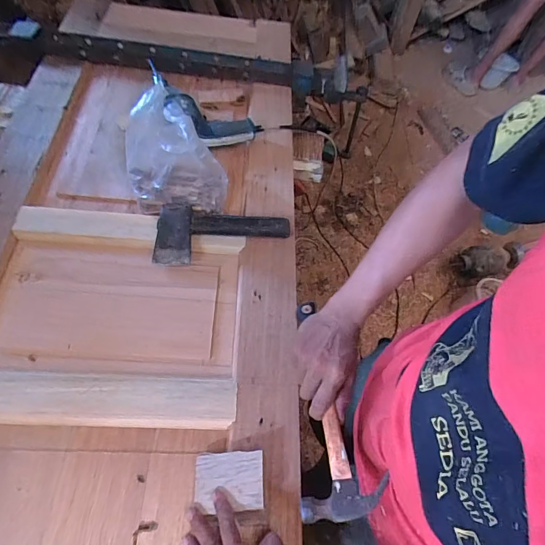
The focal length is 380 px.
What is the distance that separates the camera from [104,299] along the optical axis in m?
0.653

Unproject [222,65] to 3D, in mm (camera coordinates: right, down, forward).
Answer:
(-132, -545, 1011)

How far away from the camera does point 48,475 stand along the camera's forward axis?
1.699 feet

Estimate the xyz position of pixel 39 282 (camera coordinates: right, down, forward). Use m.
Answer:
(-0.398, 0.017, 0.657)

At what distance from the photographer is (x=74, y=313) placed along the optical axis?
637 mm

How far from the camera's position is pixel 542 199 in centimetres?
34.8

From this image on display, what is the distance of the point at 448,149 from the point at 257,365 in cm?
244.1

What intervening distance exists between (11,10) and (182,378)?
1.798 meters

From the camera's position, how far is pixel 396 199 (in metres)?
2.124

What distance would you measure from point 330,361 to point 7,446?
46.0cm

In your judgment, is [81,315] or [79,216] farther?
[79,216]

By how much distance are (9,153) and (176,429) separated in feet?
2.184

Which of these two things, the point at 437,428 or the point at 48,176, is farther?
the point at 48,176

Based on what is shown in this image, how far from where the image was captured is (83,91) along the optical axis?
0.942m

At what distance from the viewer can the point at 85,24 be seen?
3.282ft

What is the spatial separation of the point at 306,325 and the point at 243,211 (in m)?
0.337

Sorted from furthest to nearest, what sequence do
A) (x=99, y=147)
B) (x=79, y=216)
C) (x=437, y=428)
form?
(x=99, y=147) > (x=79, y=216) > (x=437, y=428)

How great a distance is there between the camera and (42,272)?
26.20 inches

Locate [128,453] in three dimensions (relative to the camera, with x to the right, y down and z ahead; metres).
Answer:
(-0.202, 0.254, 0.540)

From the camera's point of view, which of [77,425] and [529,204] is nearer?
[529,204]

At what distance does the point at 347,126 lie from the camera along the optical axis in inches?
94.13

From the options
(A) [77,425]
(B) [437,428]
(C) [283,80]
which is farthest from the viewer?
(C) [283,80]

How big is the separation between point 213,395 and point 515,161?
48.1 centimetres
